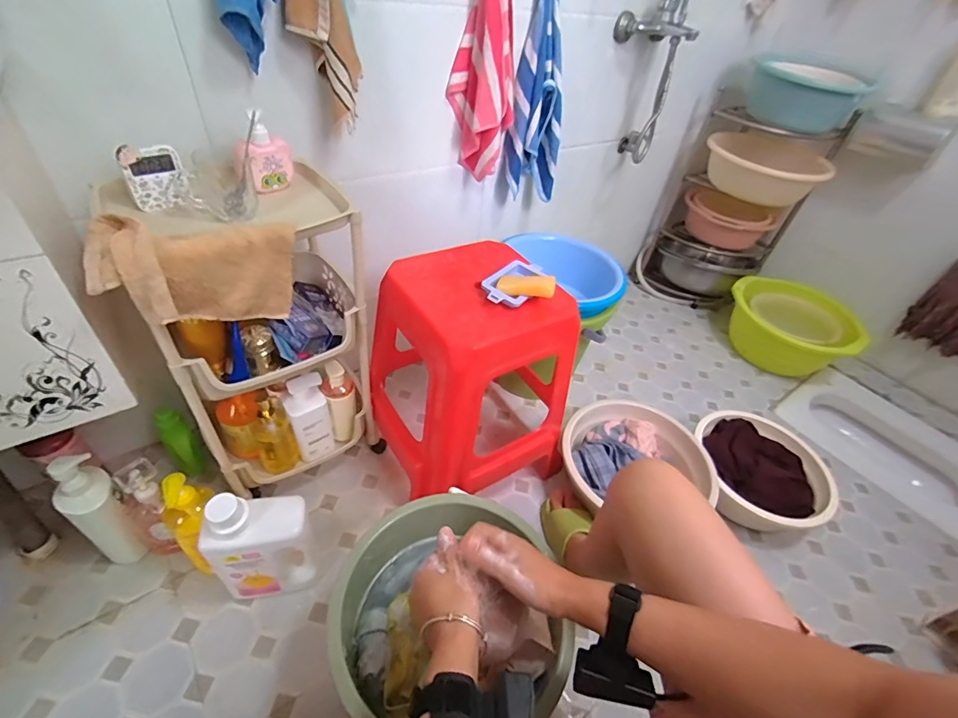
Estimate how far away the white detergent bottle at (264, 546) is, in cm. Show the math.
Endpoints: (197, 546), (313, 546)
Physical span ≈ 19.9 cm
Apparent span = 313 − 197 = 116 px
Focal length ≈ 440 px
Distance = focal length × physical span / apparent span = 440 × 19.9 / 116 = 75.5 cm
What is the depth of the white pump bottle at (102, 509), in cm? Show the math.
Endpoints: (51, 460), (145, 555)
Physical span ≈ 23.0 cm
Apparent span = √((145 − 51)² + (555 − 460)²) = 134 px
Distance = focal length × physical span / apparent span = 440 × 23.0 / 134 = 75.5 cm
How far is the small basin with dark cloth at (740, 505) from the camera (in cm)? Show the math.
Endpoints: (698, 422), (834, 515)
Physical span ≈ 41.1 cm
Apparent span = √((834 − 698)² + (515 − 422)²) = 165 px
Distance = focal length × physical span / apparent span = 440 × 41.1 / 165 = 109.6 cm
